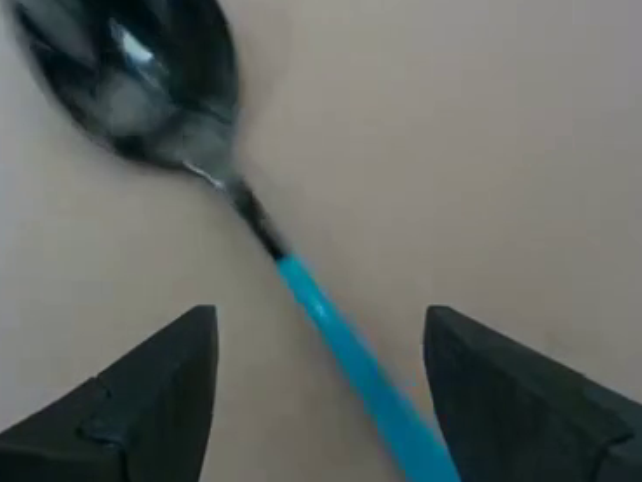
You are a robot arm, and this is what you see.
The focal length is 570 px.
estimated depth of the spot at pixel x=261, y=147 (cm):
13.6
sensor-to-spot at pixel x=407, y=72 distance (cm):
14.6
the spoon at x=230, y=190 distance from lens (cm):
13.1
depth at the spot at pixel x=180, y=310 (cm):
12.7
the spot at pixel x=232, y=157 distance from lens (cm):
13.3
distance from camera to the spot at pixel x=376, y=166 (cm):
14.0
